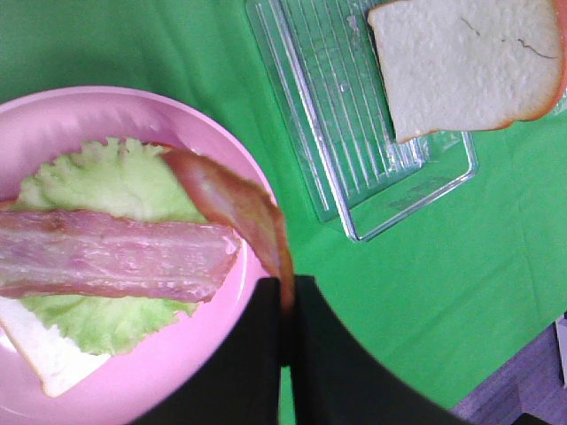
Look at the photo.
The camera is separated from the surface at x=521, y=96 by 27.6 cm.
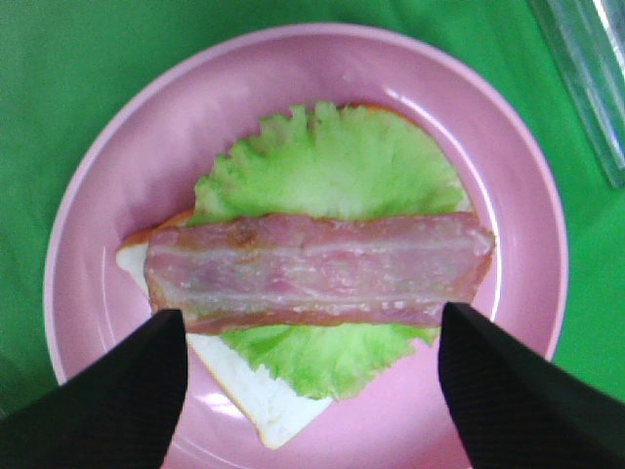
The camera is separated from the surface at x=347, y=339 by 20.1 cm.
